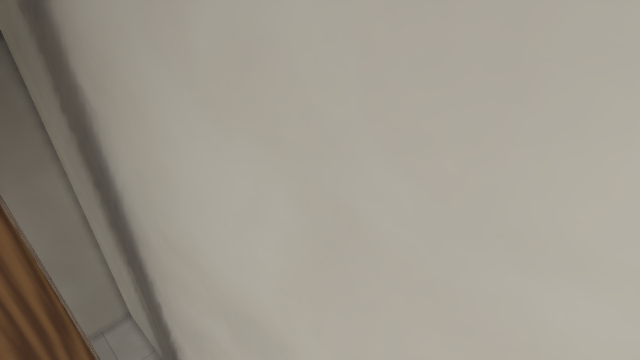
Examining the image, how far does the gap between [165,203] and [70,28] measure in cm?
40.7

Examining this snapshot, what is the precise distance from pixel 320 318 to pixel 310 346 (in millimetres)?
82

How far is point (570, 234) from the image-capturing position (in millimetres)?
170

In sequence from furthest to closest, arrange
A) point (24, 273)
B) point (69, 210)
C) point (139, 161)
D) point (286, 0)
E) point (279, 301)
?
point (69, 210) → point (24, 273) → point (139, 161) → point (279, 301) → point (286, 0)

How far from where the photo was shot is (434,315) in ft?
0.850

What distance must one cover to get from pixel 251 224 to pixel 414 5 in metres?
0.328

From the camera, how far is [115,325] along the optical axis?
2.006 meters

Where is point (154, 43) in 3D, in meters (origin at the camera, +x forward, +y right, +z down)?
(0.405, -0.225, -0.185)

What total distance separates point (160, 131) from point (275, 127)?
0.304m

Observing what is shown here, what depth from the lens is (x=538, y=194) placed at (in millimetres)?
173

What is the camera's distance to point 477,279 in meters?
0.219

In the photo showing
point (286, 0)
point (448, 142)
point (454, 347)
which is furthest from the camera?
point (454, 347)

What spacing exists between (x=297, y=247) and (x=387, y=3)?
0.882 feet

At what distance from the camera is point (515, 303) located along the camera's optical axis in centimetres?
20.7

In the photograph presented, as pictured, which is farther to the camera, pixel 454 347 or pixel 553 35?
pixel 454 347

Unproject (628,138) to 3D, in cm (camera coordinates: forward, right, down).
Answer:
(14.0, 14.5, -1.9)

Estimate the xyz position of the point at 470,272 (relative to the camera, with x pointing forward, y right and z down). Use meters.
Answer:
(0.220, 0.111, 0.068)

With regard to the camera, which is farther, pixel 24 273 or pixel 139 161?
pixel 24 273

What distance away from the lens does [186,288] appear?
0.790m

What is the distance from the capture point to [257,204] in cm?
38.6

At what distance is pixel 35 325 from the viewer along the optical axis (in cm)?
81.3

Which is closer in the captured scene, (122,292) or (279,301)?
(279,301)

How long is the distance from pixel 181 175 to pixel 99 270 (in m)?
1.790
